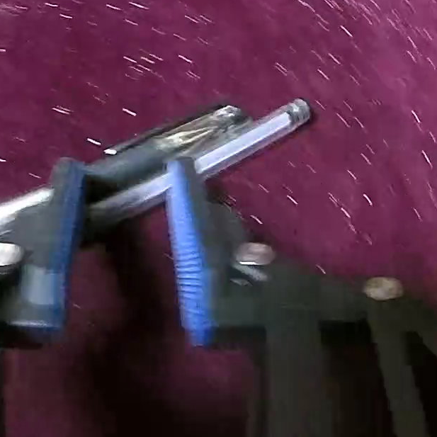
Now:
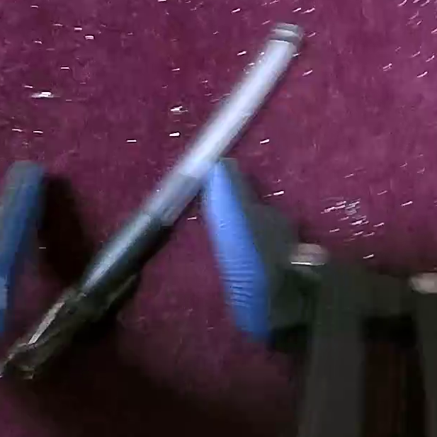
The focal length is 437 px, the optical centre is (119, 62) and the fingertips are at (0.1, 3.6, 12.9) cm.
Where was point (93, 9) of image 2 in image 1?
[8, 27]
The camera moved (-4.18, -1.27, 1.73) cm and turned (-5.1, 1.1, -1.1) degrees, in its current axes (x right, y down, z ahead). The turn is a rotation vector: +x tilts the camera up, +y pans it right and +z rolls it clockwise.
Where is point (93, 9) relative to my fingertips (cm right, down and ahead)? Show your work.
Match in image 1: (8, 27)
Lens distortion: small
Without the rotation = (8, 27) rotated by (5.1, -1.1, 1.1) degrees = (-1, -15)
Disparity in x = -1 - 93 = -94 px
Pixels from centre = -1 - 119 = -120 px
Depth = (focal length × move right - pixels from centre × move ahead) / disparity = (437 × (-4.18) - (-120) × 1.73) / (-94) = (-1826.66 - (-207.6)) / (-94) = -1619.06 / (-94) = 17.2 cm
Right of the camera = (x - centre x) × depth / focal length = (93 - 119) × 17.2 / 437 = -1.0 cm
Down from the camera = (y - centre y) × depth / focal length = (9 - 62) × 17.2 / 437 = -2.1 cm
Offset = (right, down, depth) - fingertips = (-1.0, -2.1, 17.2) - (0.1, 3.6, 12.9) = (-1.1, -5.7, 4.3) cm
If I closed now, would that point be between the fingertips? no
